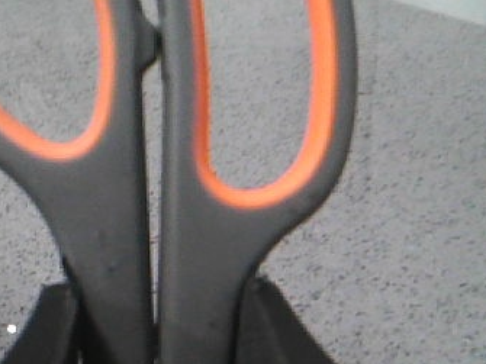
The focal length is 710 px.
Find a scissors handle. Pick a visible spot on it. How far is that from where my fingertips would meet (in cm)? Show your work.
Where the fingertips would meet: pixel (167, 338), depth ≈ 11.7 cm
Scissors handle: pixel (221, 226), depth ≈ 12.4 cm
Forward = object depth - fingertip depth = 12.4 - 11.7 = 0.7 cm
Right of the fingertips ≈ 0.9 cm
Down from the fingertips ≈ -1.8 cm
Total distance = √(forward² + right² + down²) = √(0.7² + 0.9² + (-1.8)²) = 2.1 cm
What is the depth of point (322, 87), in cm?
13.4
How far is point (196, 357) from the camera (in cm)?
11.8
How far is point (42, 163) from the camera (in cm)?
11.5
